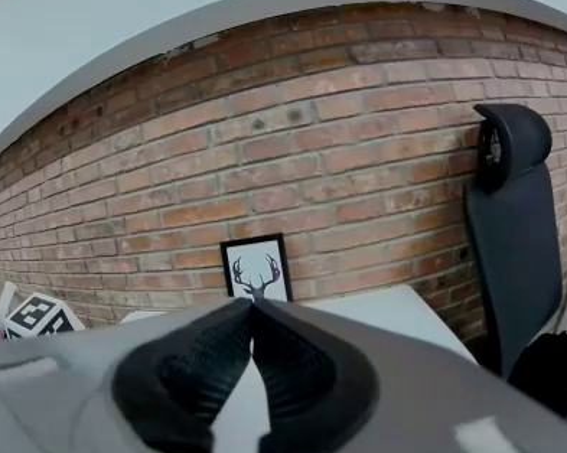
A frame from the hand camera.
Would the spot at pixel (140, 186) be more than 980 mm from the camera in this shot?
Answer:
No
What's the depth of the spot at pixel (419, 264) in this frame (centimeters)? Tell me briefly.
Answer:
The spot at pixel (419, 264) sits 52.6 cm from the camera.
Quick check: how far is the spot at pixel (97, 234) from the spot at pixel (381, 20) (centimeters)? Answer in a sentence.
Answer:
The estimated distance from the spot at pixel (381, 20) to the spot at pixel (97, 234) is 99.1 cm.
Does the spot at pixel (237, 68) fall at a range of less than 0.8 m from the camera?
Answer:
Yes
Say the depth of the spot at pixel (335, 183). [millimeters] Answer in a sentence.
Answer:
The spot at pixel (335, 183) lies at roughly 480 mm from the camera.
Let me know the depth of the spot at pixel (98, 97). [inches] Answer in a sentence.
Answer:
Relative to the camera, the spot at pixel (98, 97) sits at a depth of 16.8 in.
